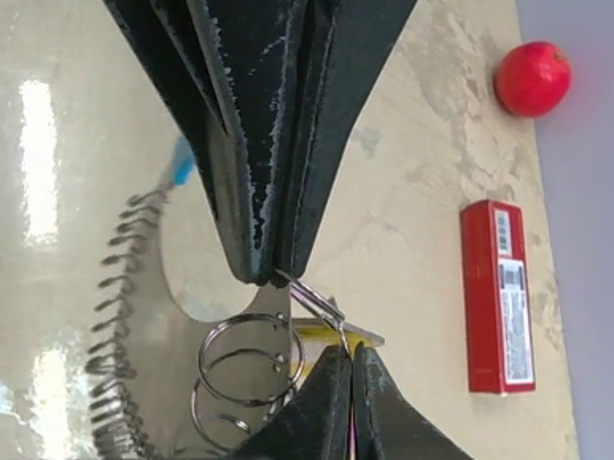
nearer the camera? the spot at x=107, y=215 or the spot at x=598, y=156
[A] the spot at x=107, y=215
[B] the spot at x=598, y=156

A

Estimate depth: the spot at x=59, y=276.
[A] 432 millimeters
[B] 219 millimeters

A

the depth at the spot at x=45, y=29?
[A] 328 millimeters
[B] 933 millimeters
[C] 465 millimeters
[D] 658 millimeters

C

Estimate depth: the spot at x=255, y=102.
[A] 98 millimeters
[B] 27 millimeters
[C] 52 millimeters
[D] 186 millimeters

A

